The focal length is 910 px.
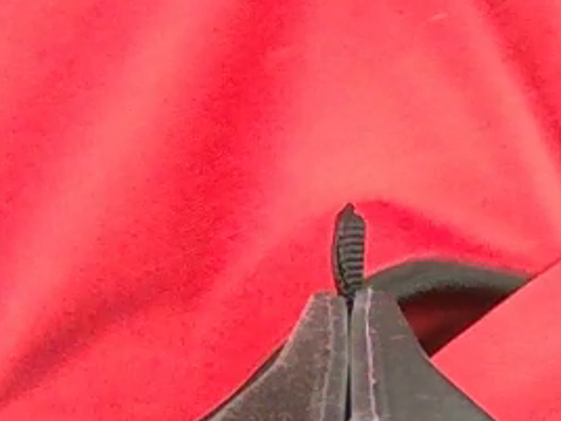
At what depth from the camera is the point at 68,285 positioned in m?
0.19

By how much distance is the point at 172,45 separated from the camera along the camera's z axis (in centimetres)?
19.8

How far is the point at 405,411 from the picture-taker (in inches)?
3.60

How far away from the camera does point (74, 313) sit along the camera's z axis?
7.45 inches

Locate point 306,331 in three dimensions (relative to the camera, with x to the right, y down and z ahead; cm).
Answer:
(0.4, 1.6, 12.2)

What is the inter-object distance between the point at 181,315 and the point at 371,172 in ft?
0.17

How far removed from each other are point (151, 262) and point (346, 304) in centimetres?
6.6

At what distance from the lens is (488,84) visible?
19.9 centimetres

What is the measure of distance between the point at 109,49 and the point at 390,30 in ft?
0.20

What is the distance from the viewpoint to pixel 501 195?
195 millimetres

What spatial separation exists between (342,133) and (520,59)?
0.04 meters

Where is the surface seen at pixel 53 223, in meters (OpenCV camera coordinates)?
(-0.045, 0.002, 0.189)

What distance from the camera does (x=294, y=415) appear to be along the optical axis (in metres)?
0.09

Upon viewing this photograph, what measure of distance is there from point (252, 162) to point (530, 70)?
66 millimetres

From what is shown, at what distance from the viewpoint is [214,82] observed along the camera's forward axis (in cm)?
19.9

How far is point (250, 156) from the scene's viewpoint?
0.664 feet

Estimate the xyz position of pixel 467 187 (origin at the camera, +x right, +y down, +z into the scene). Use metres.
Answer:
(0.041, -0.005, 0.196)

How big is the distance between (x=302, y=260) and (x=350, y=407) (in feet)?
0.33
